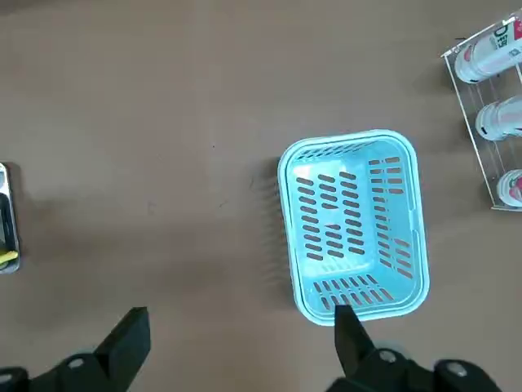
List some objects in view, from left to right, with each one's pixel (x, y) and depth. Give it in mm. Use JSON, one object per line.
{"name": "yellow object", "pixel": [9, 256], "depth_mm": 555}
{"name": "light blue plastic basket", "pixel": [351, 207], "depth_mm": 598}
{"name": "wire rack", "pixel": [496, 158], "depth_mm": 601}
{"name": "white bottle", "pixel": [496, 121], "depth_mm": 524}
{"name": "white bottle", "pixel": [501, 50], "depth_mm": 463}

